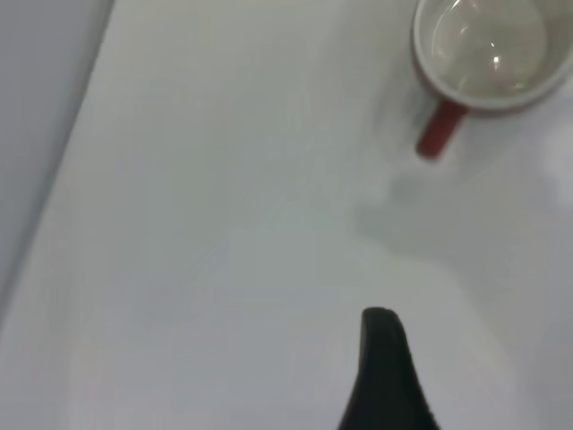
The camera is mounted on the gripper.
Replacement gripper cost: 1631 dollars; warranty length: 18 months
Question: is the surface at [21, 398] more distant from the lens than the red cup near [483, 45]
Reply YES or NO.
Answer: YES

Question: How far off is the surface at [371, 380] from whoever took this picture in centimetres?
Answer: 10.1 cm

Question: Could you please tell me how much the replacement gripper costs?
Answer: 1631 dollars

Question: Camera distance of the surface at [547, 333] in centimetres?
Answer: 38.2 cm

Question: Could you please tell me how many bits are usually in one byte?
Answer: Eight bits

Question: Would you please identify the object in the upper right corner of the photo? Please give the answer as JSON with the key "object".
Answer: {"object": "cup"}

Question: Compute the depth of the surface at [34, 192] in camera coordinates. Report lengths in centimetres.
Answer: 48.7 cm

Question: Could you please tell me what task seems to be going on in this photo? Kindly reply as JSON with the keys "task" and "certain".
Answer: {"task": "possibly moving a gripper near a cup on a table, perhaps to pick it up", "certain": false}

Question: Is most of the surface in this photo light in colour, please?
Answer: Yes, it is mostly light.

